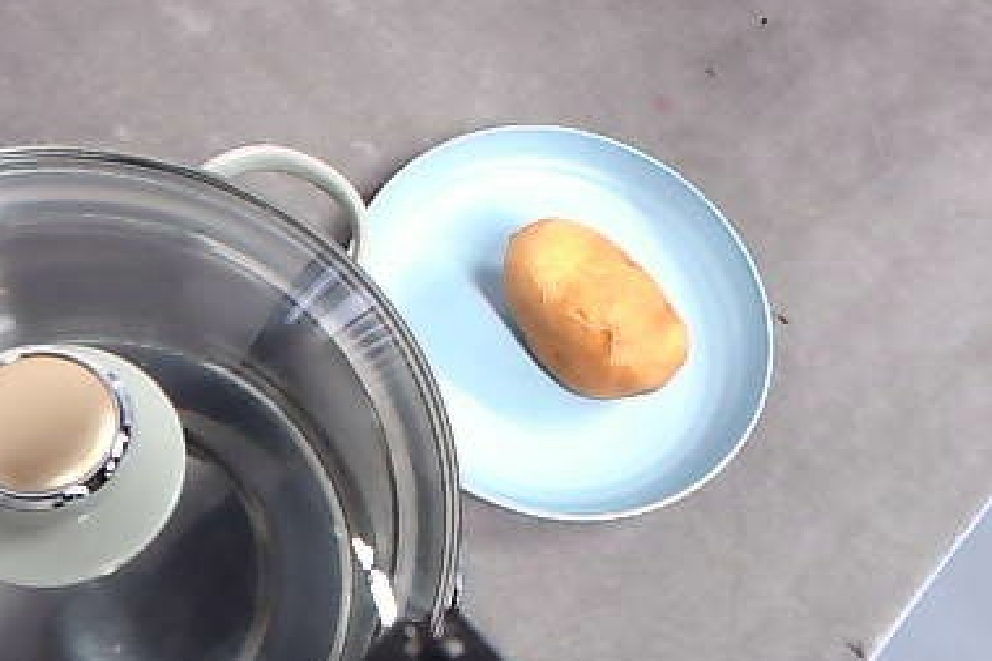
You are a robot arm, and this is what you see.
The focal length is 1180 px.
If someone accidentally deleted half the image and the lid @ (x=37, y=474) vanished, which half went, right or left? left
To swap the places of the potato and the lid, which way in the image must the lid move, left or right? right
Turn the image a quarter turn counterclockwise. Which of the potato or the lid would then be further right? the lid
